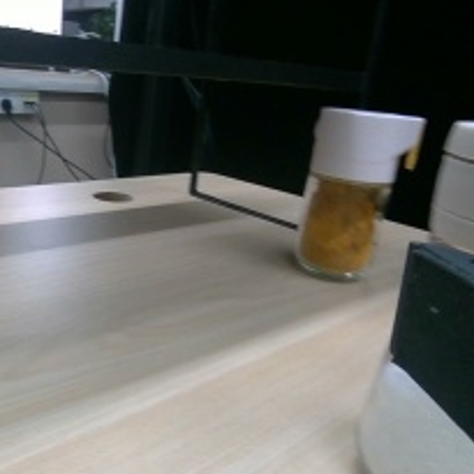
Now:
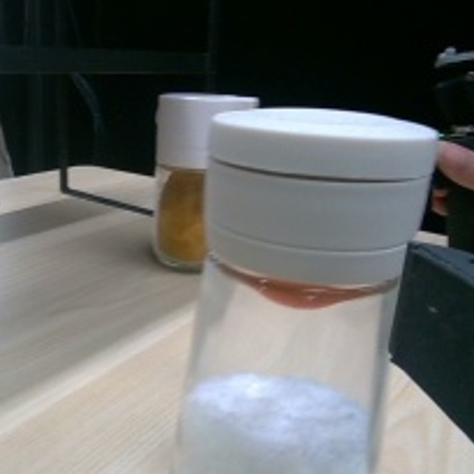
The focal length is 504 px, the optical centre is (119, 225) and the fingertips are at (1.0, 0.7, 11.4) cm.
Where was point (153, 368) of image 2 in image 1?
[312, 358]
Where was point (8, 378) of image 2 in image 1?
[155, 350]
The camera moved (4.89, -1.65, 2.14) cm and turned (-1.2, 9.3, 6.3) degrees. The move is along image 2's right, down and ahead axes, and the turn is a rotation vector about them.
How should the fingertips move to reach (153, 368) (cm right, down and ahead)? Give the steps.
In image 1: (312, 358)
Lens distortion: small
Without the rotation = (312, 358) rotated by (1.2, -9.3, -6.3) degrees = (234, 324)
Disparity in x = 234 - 153 = 81 px
Pixels from centre = 234 - 119 = 115 px
Depth = (focal length * move right - pixels from centre * move ahead) / disparity = (504 * 4.89 - 115 * 2.14) / 81 = (2464.56 - 246.1) / 81 = 2218.46 / 81 = 27.4 cm
Right of the camera = (x - centre x) * depth / focal length = (153 - 119) * 27.4 / 504 = 1.8 cm
Down from the camera = (y - centre y) * depth / focal length = (368 - 225) * 27.4 / 504 = 7.8 cm
From the fingertips = (right, down, depth) - fingertips = (1.8, 7.8, 27.4) - (1.0, 0.7, 11.4) = (0.8, 7.1, 16.0) cm
Would closing now pinch that exact spot? no
